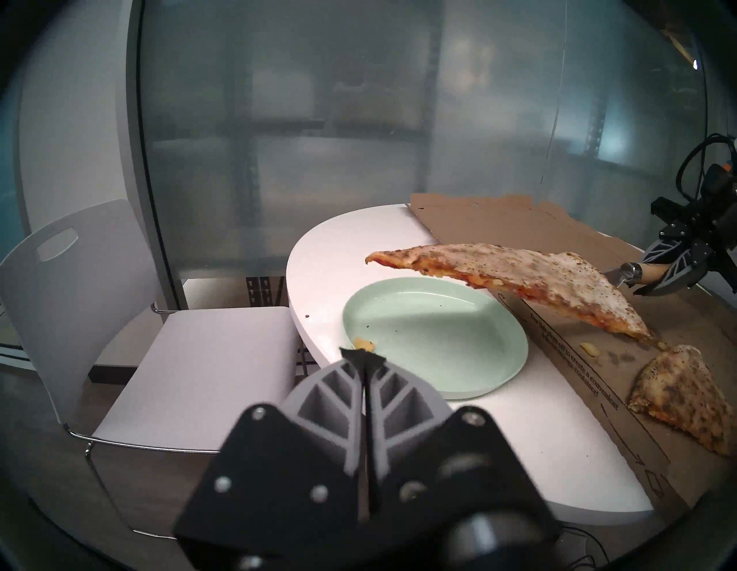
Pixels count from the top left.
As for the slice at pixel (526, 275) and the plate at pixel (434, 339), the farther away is the plate.
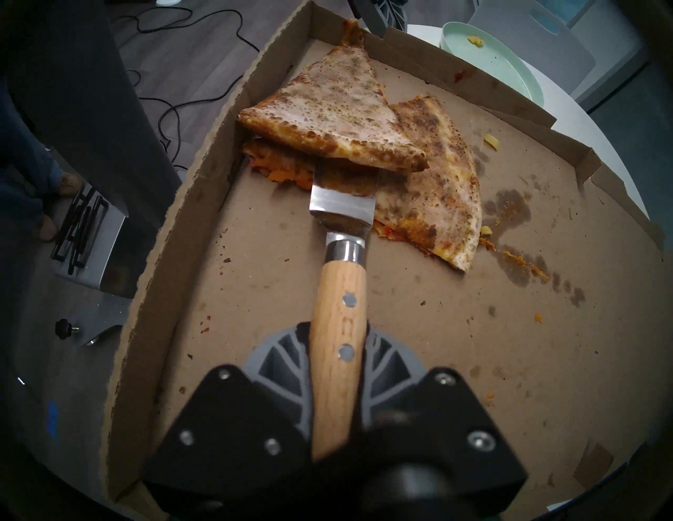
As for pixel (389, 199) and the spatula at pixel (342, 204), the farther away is pixel (389, 199).
